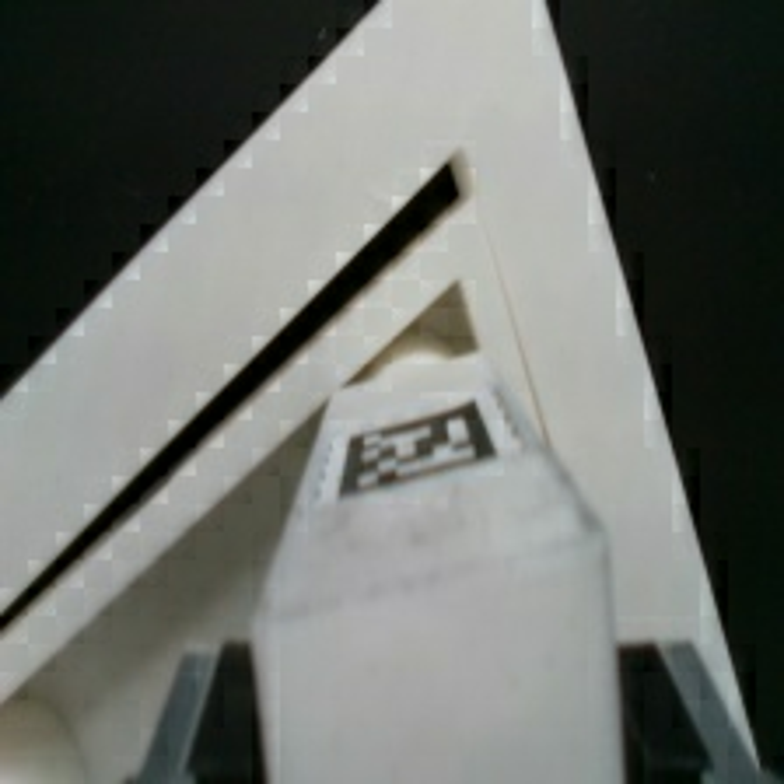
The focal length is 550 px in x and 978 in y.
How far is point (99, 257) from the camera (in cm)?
13.5
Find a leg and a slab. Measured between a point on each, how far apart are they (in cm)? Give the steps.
Leg: pixel (428, 579), depth ≈ 4.9 cm
Slab: pixel (183, 348), depth ≈ 10.9 cm
Difference in the image plane ≈ 4.7 cm
Depth difference = 10.9 - 4.9 = 6.0 cm
Total distance = √(difference in the image plane² + depth difference²) = √(4.7² + 6.0²) = 7.6 cm
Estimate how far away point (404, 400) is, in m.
0.084
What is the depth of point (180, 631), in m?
0.141
